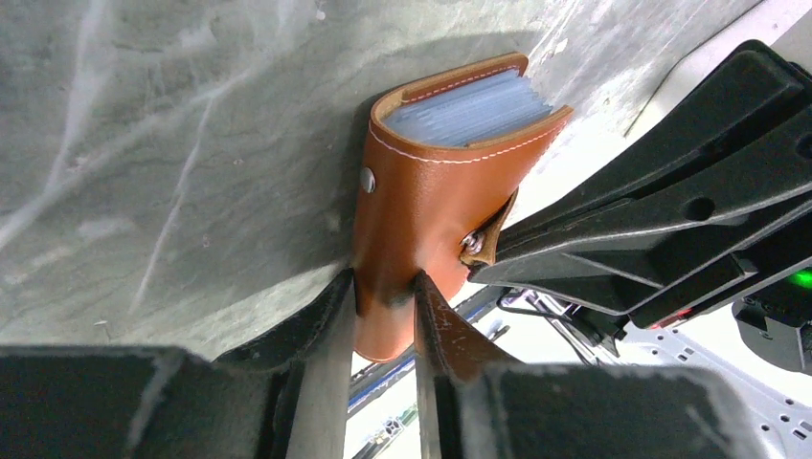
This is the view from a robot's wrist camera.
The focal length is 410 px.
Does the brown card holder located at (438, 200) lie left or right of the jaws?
right

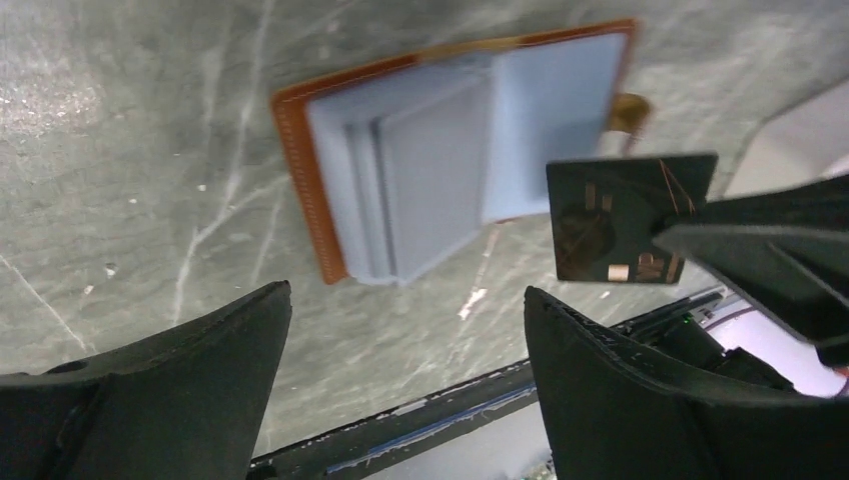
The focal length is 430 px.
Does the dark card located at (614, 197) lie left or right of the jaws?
right

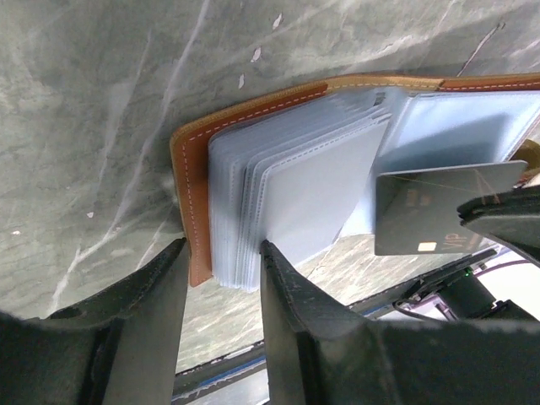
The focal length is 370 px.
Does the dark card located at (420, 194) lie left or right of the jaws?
right

